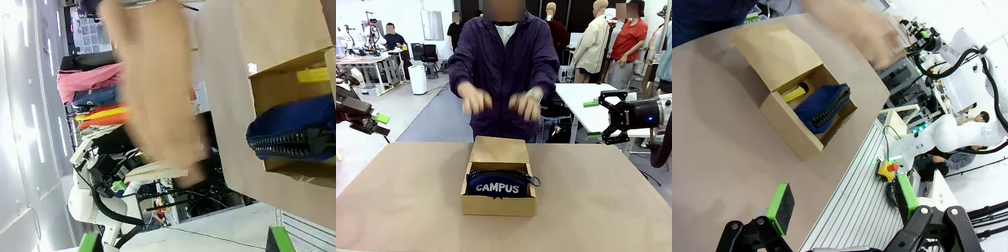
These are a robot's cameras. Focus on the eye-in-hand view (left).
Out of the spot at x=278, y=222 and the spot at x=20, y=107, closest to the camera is the spot at x=278, y=222.
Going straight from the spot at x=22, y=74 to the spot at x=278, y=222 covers 4.90 m.
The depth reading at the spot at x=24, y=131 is 4.43 m.
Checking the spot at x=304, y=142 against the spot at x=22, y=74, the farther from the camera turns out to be the spot at x=22, y=74.
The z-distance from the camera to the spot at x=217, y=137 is 1.02 m.
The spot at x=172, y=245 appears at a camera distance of 1.78 m.
